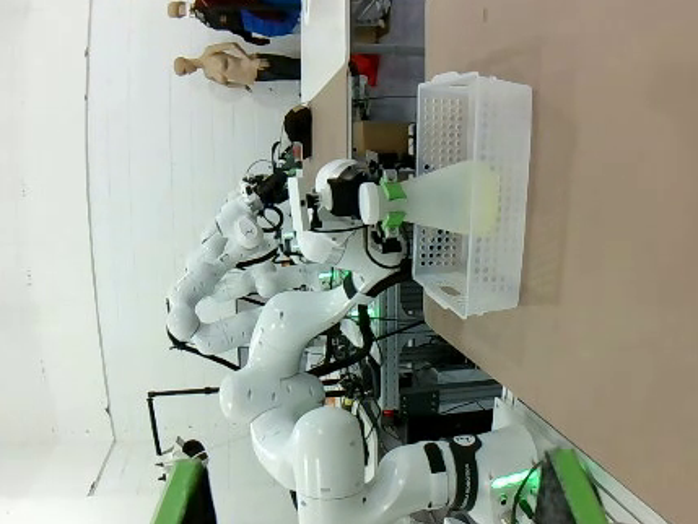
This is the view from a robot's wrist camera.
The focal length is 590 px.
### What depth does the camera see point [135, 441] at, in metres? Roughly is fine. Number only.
5.04

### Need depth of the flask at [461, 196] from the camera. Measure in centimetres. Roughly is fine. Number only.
71

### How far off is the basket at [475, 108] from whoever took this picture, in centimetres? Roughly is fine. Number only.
67

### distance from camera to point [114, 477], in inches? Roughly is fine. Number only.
175

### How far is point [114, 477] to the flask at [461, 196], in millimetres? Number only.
4656

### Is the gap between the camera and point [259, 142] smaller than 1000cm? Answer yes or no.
yes

